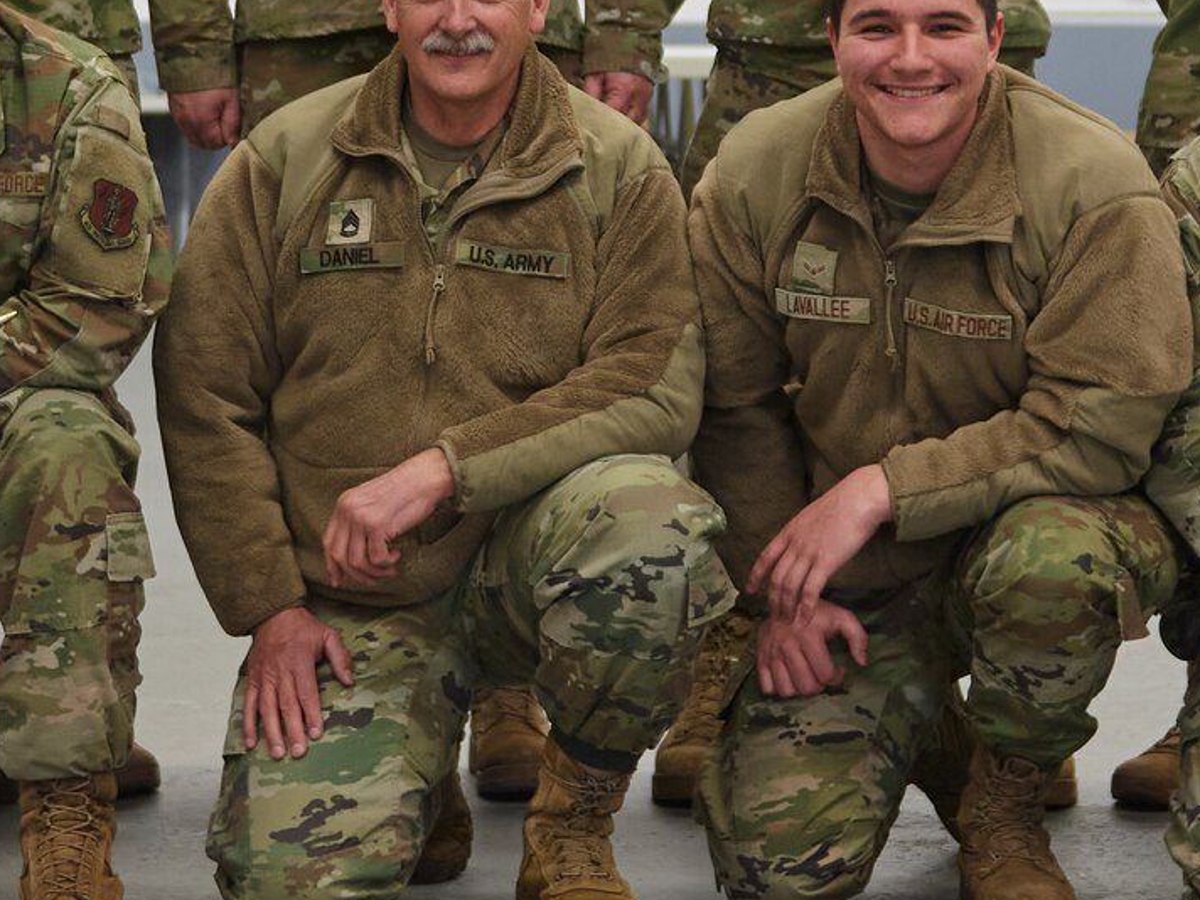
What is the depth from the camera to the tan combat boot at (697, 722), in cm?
369.5
